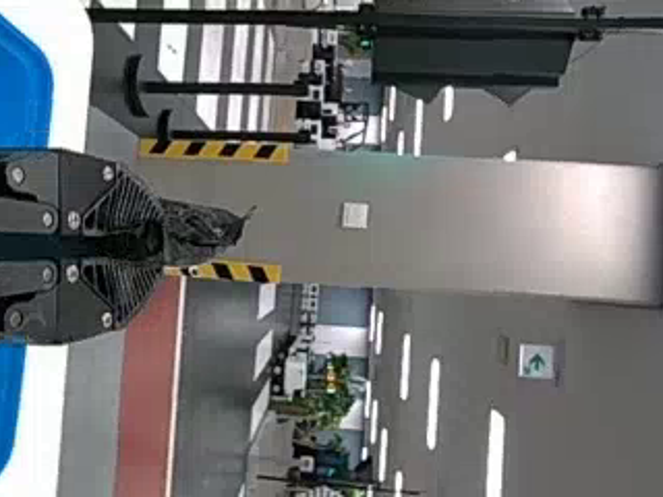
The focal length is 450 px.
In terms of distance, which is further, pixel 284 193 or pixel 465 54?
pixel 284 193

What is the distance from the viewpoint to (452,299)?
6.051 m

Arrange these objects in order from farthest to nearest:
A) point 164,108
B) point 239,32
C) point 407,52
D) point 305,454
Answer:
point 305,454 > point 239,32 > point 164,108 > point 407,52

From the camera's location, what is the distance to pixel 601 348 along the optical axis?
9.008ft

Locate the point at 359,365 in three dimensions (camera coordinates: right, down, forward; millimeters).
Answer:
(826, 3559, 13714)

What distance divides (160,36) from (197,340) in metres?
2.334

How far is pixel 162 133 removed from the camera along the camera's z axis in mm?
2607

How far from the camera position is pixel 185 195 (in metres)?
2.307

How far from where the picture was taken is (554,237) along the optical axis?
2288 mm

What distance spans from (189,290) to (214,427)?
5.872ft

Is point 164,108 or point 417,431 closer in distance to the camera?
point 164,108

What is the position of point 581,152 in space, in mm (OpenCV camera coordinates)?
(1672, -650, 3103)

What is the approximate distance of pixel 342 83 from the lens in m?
9.402

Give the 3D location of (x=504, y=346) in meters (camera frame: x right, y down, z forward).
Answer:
(1.554, 0.890, 4.147)

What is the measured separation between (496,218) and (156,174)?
1.764 meters

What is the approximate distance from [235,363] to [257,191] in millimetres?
3435

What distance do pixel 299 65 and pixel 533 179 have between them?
6.507 m

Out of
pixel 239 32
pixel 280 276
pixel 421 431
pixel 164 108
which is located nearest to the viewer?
pixel 280 276

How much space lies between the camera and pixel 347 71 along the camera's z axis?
993.0 cm

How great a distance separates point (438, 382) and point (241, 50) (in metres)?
5.013

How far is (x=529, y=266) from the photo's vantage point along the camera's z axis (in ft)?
7.475

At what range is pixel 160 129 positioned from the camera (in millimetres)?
2595

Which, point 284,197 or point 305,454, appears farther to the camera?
point 305,454
